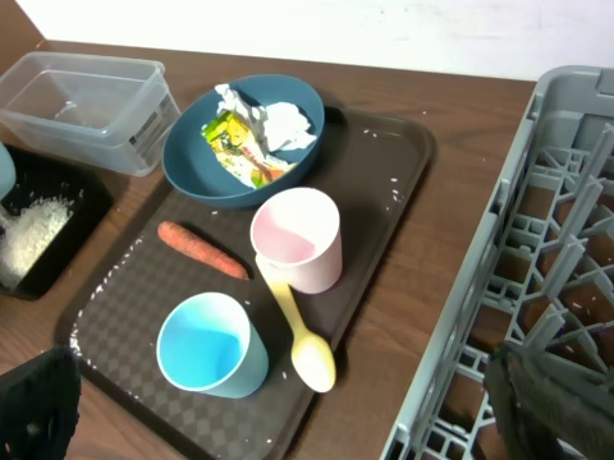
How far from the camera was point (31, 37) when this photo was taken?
0.870 m

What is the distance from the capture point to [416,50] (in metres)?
0.521

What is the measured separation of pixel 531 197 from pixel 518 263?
0.073 m

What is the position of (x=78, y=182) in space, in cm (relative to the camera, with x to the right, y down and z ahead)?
(-32.7, -6.9, 56.8)

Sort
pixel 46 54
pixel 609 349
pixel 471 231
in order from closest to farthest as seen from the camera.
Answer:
pixel 609 349
pixel 471 231
pixel 46 54

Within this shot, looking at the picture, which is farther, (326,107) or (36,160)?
(36,160)

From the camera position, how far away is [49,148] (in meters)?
0.626

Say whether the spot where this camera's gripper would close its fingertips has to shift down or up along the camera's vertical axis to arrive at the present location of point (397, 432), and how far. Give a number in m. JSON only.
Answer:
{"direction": "down", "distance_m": 0.081}

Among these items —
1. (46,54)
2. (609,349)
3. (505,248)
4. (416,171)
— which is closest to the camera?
(609,349)

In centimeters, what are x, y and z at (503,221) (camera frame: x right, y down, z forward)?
(15.8, -0.7, 34.8)

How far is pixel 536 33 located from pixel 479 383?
35.8 cm

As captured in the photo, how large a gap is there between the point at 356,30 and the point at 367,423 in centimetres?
45.5

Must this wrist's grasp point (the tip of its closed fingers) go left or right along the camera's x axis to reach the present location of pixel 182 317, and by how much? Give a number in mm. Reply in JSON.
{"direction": "left", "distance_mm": 95}

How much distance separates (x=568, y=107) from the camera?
37.7 centimetres

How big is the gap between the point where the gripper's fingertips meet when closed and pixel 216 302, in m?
0.247

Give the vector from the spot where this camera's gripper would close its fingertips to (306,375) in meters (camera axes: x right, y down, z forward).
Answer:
(0.006, 0.086, 0.252)

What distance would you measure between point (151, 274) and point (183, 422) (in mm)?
168

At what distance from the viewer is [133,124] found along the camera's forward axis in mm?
513

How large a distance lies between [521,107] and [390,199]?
18.3 centimetres

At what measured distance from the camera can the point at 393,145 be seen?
0.485m

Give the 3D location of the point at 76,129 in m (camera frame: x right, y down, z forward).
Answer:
(-0.289, -0.126, 0.495)

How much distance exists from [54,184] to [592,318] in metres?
0.662

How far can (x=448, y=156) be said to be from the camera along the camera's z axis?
0.460m

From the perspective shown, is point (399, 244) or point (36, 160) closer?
point (399, 244)

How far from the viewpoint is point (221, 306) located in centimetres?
33.4

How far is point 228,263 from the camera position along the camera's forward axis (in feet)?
1.394

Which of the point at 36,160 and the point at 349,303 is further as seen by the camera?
the point at 36,160
